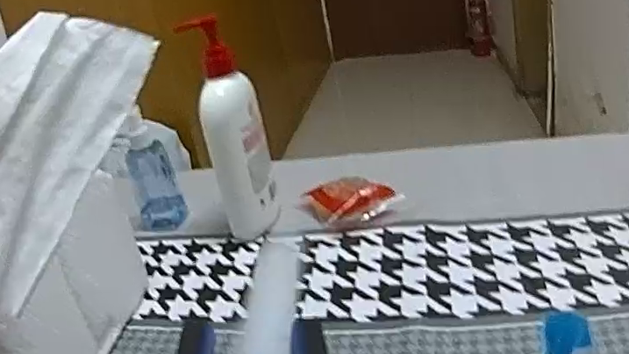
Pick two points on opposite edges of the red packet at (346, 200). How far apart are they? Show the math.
Actual size ~ 8.4 cm
Edge pixels: (307, 208), (395, 192)
Apparent size = sqrt((395 - 307)**2 + (208 - 192)**2) = 89 px
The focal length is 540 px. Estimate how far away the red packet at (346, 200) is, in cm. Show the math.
Distance = focal length * actual size / apparent size = 540 * 8.4 / 89 = 51.0 cm
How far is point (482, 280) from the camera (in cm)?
36.6
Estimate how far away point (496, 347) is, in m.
0.306
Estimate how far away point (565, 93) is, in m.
1.771
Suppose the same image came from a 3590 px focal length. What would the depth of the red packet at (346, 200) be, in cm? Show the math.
Distance = focal length * actual size / apparent size = 3590 * 8.4 / 89 = 338.8 cm
